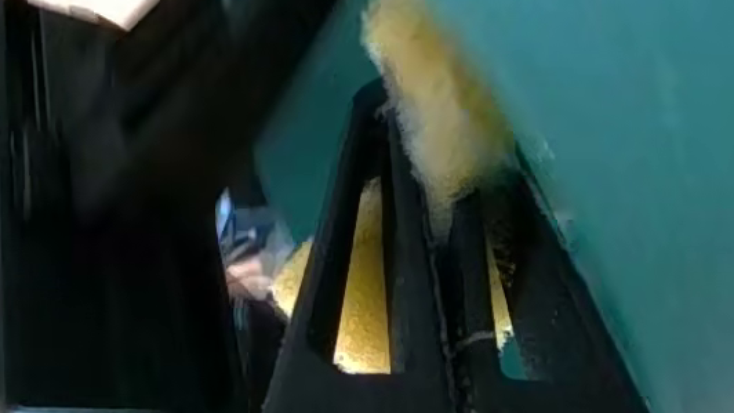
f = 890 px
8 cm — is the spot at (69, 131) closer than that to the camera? no
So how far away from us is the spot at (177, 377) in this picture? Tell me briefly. The distance from the camera to the spot at (177, 377) is 17.8 cm.
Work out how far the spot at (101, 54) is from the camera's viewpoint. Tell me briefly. Relative to the camera, the spot at (101, 54) sits at a depth of 18.9 cm.
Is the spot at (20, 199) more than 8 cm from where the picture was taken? yes
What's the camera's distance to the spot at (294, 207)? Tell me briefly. The distance from the camera to the spot at (294, 207) is 18.7 cm.
